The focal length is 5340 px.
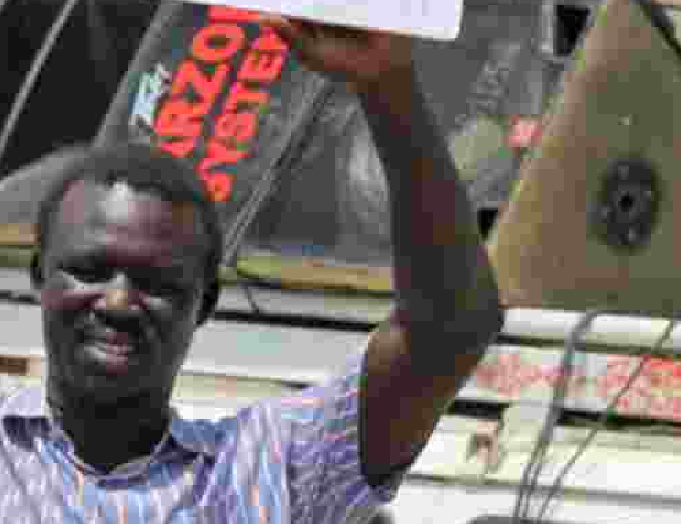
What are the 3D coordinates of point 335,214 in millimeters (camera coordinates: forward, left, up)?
(7565, 7, 68)

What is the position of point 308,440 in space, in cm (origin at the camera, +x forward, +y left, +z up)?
(504, 3, -17)

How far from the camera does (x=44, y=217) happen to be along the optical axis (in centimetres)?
512

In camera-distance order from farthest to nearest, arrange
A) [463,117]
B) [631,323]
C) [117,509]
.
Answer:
[463,117]
[631,323]
[117,509]

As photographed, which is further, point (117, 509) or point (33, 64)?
point (33, 64)

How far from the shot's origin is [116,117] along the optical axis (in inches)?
310

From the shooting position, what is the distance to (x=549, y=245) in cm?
735

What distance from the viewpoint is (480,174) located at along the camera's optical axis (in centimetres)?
751

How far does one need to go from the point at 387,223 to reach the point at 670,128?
439 mm

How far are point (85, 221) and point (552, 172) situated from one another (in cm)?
247

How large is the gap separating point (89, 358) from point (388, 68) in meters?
0.40

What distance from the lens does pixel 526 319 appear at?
6.57m

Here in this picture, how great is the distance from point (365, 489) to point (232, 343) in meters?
2.25

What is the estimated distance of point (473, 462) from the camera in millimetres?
6464

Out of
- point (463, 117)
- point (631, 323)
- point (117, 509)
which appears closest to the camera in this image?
point (117, 509)

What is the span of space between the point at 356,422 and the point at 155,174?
11.9 inches

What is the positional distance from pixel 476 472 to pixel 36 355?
1.10m

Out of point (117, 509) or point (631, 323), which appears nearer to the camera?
point (117, 509)

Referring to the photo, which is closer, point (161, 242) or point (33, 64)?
point (161, 242)

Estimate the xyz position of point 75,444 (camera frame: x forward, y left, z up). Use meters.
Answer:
(4.96, 0.25, -0.17)

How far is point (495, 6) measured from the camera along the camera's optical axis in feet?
25.8

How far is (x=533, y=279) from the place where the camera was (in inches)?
288

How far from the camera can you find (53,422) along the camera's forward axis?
498 cm
